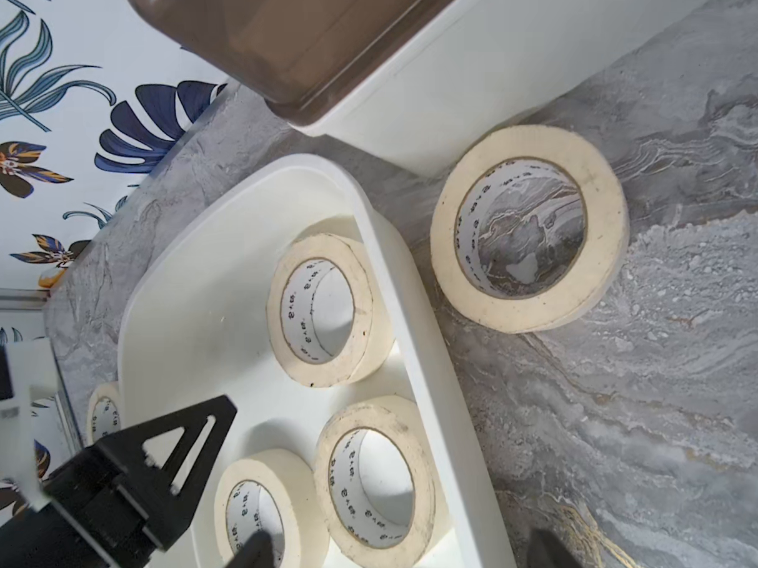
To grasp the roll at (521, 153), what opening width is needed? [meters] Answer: around 0.116 meters
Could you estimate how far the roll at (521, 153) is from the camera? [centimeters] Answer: around 25.3 centimeters
